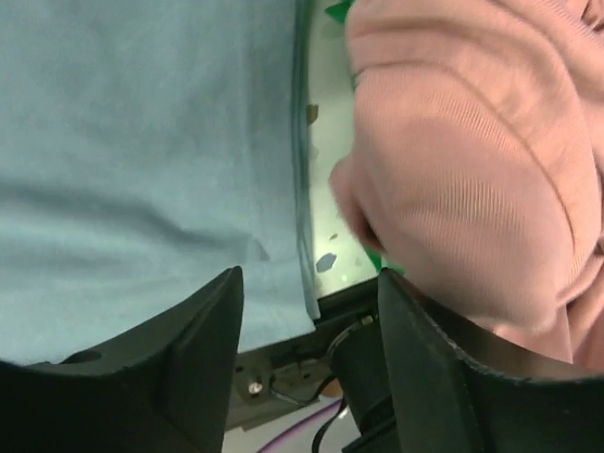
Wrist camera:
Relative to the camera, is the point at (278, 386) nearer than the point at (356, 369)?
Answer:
No.
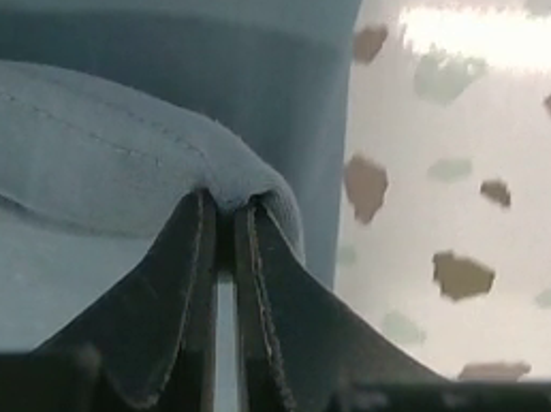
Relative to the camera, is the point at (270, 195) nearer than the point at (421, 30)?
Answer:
Yes.
